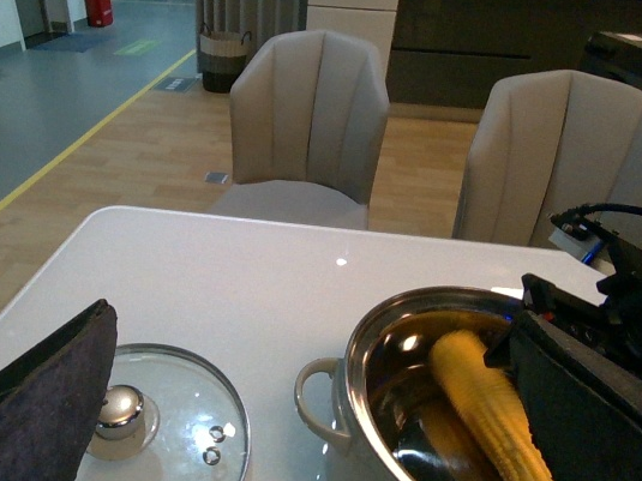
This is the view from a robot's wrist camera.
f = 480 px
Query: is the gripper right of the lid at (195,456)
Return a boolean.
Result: True
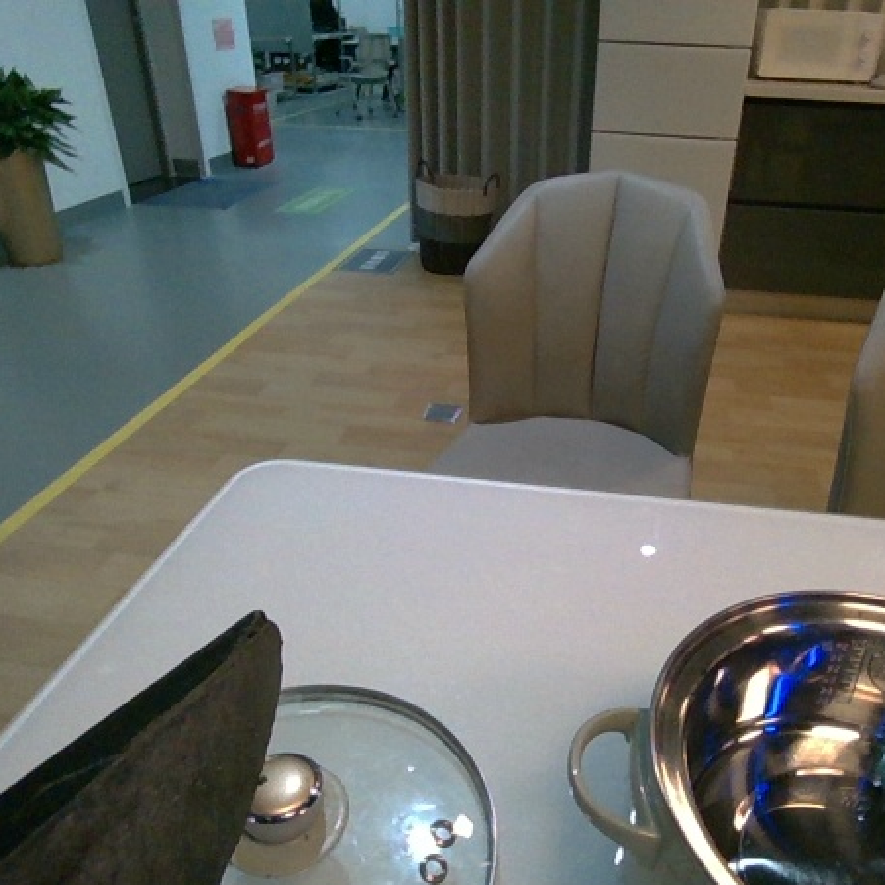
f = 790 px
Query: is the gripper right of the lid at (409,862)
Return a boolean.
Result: True
